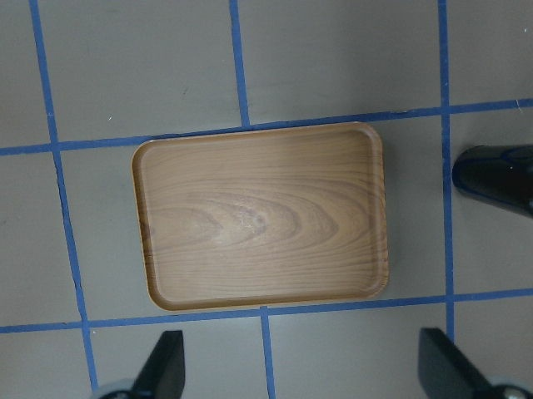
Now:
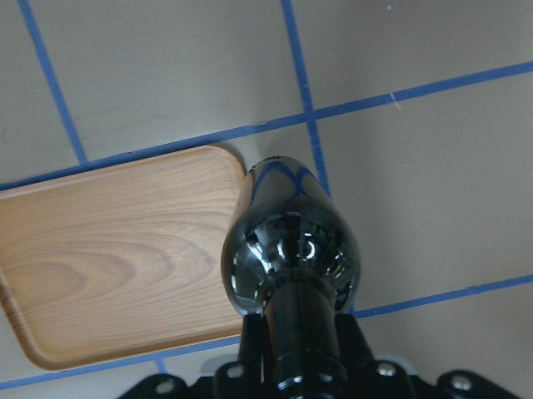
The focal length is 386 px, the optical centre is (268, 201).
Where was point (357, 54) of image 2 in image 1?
[493, 64]
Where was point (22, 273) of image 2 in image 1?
[165, 215]
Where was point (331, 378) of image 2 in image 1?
moved
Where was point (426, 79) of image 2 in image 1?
out of view
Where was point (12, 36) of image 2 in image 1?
[213, 12]
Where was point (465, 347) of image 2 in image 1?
out of view
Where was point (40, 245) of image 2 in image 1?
[188, 191]
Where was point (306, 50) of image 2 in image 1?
[451, 55]
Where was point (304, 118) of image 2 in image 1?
[440, 111]
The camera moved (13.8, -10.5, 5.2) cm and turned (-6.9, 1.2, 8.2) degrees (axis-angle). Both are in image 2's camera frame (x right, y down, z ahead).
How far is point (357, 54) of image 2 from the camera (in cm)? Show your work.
In image 1: (493, 64)
Lens distortion: small
Corrected for the turn = (493, 64) rotated by (6.9, -1.2, -8.2) degrees = (469, -21)
Parallax in x = 469 − 357 = 112 px
Pixels from centre = 469 − 268 = 201 px
Depth = (focal length × move right − pixels from centre × move ahead) ÷ parallax = (386 × 13.8 − 201 × 5.2) ÷ 112 = (5326.8 − 1045.2) ÷ 112 = 4281.6 ÷ 112 = 38.2 cm
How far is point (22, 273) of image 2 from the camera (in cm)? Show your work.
In image 1: (165, 215)
Lens distortion: small
Corrected for the turn = (165, 215) rotated by (6.9, -1.2, -8.2) degrees = (156, 184)
Parallax in x = 156 − 22 = 134 px
Pixels from centre = 156 − 268 = -112 px
Depth = (focal length × move right − pixels from centre × move ahead) ÷ parallax = (386 × 13.8 − (-112) × 5.2) ÷ 134 = (5326.8 − (-582.4)) ÷ 134 = 5909.2 ÷ 134 = 44.1 cm
